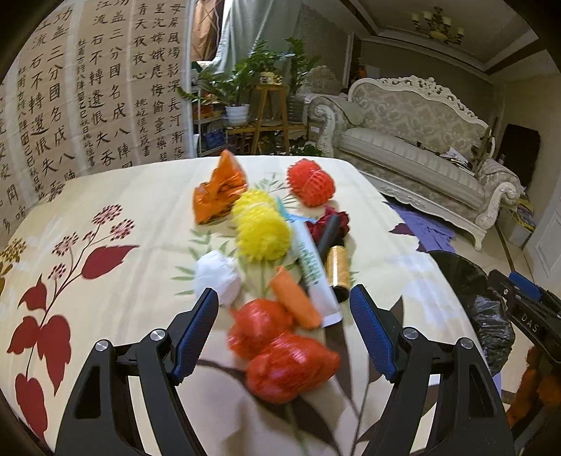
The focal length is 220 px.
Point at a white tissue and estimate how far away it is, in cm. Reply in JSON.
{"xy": [215, 273], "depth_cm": 15.4}
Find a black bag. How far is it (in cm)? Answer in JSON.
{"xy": [466, 274], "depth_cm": 32.6}
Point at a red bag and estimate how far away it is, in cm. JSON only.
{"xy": [293, 364], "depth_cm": 9.7}
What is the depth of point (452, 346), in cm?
6.1
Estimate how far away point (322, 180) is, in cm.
27.0
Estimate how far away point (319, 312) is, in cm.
15.8
